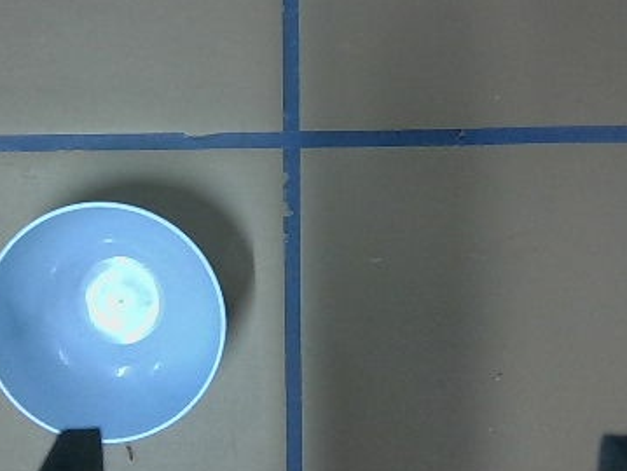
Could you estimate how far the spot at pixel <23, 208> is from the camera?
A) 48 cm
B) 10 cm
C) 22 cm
A
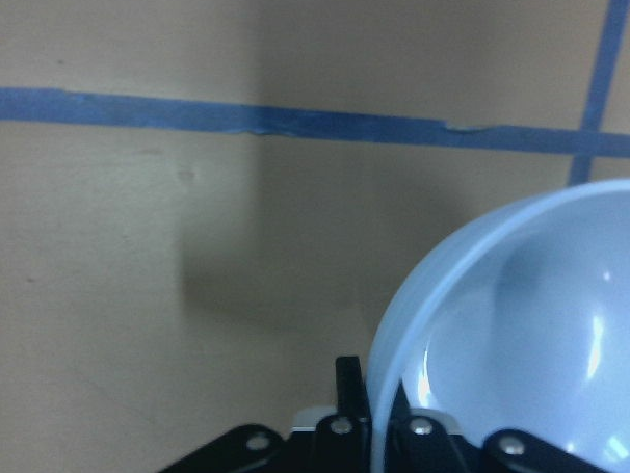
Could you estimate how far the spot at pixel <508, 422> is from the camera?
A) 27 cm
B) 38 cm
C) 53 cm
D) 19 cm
D
